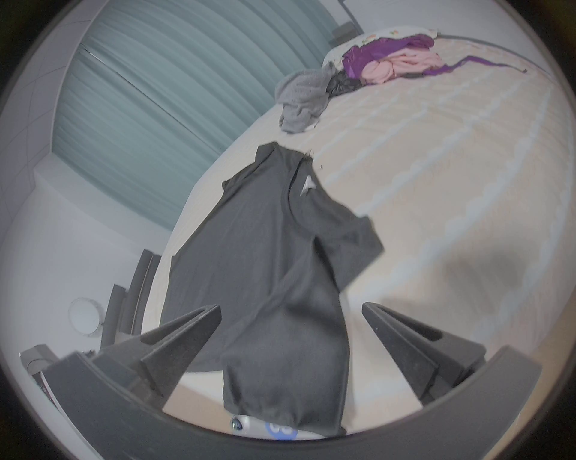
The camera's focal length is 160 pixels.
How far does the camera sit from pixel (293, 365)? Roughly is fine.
11 cm.

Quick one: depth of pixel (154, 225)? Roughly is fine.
205 cm.

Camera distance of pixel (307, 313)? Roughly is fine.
13 cm.

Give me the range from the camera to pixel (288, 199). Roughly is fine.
23 cm.

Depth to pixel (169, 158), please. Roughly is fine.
139 cm.

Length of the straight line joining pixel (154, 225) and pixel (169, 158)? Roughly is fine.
128 cm.

